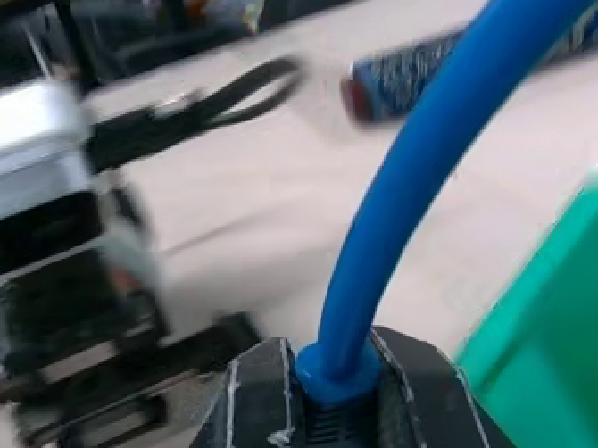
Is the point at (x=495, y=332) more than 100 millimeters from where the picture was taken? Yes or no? Yes
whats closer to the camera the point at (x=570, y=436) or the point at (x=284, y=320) The point at (x=570, y=436)
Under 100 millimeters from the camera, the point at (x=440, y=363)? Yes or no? Yes
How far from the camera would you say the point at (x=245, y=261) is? 333 millimeters
